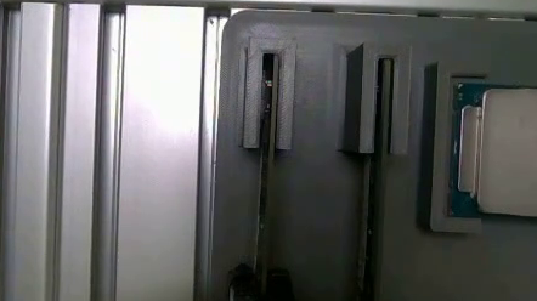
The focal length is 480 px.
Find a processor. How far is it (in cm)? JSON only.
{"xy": [533, 152], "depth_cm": 15.7}
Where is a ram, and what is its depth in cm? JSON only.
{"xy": [264, 199], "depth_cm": 16.8}
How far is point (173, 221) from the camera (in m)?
0.18
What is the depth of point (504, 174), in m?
0.16
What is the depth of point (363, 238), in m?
0.17
